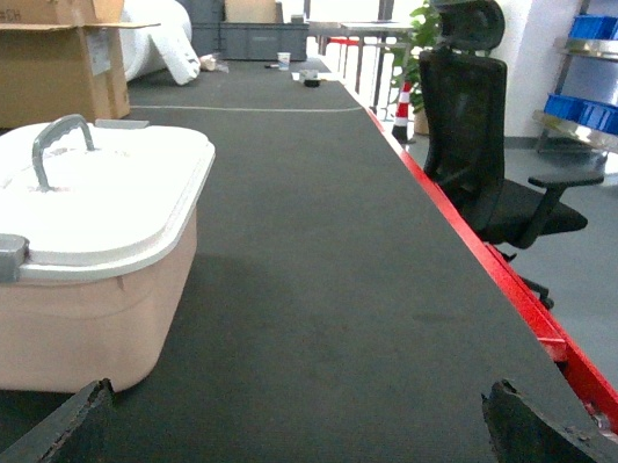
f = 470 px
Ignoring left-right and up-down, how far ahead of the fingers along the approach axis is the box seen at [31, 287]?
It's 7.7 in.

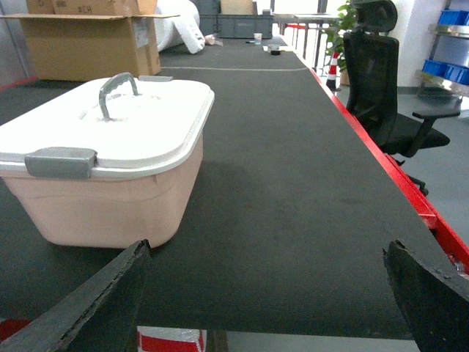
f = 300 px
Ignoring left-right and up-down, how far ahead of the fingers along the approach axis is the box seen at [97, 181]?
It's 7.7 in.

